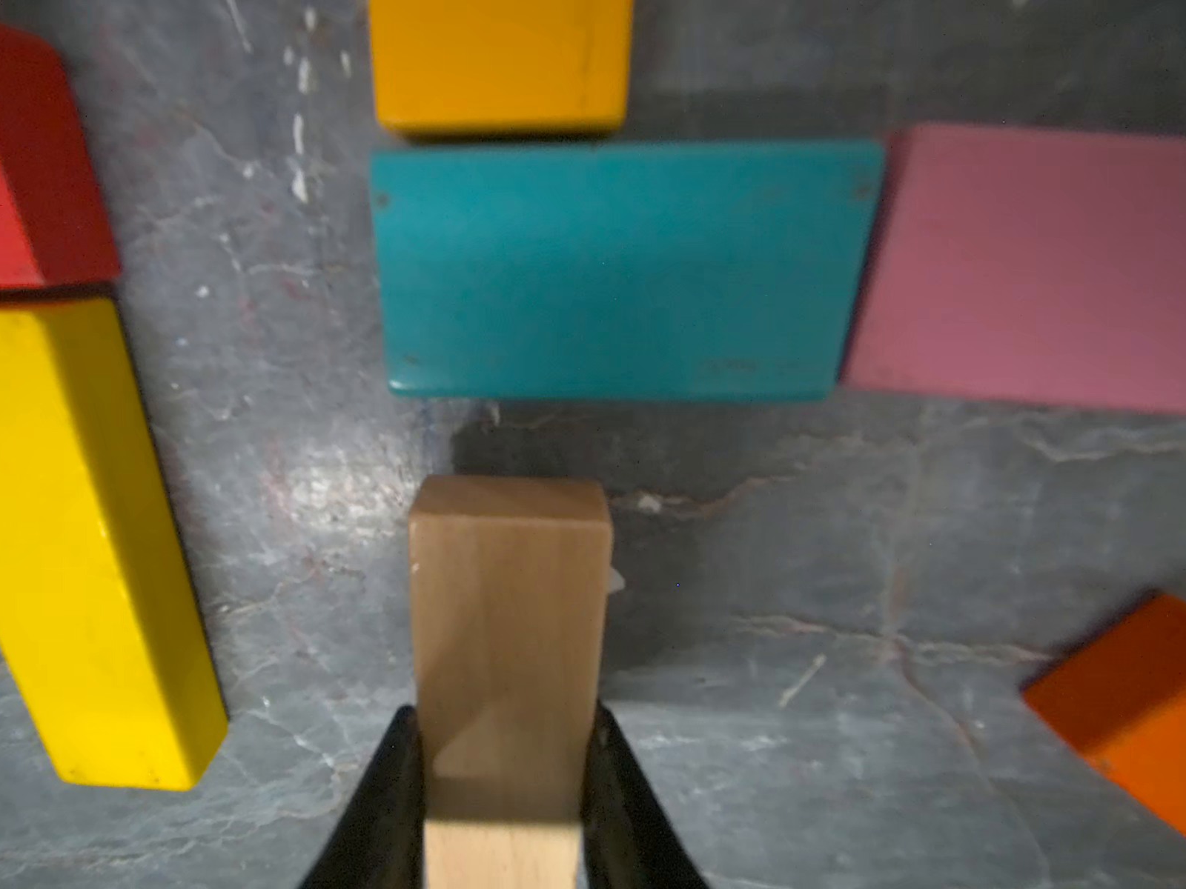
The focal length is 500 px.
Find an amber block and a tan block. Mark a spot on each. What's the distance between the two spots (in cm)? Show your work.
Amber block: at (496, 62), depth: about 5.6 cm
Tan block: at (508, 585), depth: about 7.5 cm
Gap across the image: about 6.0 cm
Depth gap = 7.5 - 5.6 = 1.9 cm
Straight-line distance = sqrt(gap across the image^2 + depth gap^2) = sqrt(6.0^2 + 1.9^2) = 6.3 cm
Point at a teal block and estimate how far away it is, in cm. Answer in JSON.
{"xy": [620, 270], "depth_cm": 6.2}
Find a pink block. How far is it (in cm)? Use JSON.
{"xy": [1060, 270], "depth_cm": 6.0}
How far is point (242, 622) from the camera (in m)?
0.105
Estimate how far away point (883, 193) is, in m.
0.060
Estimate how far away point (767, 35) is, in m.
0.065
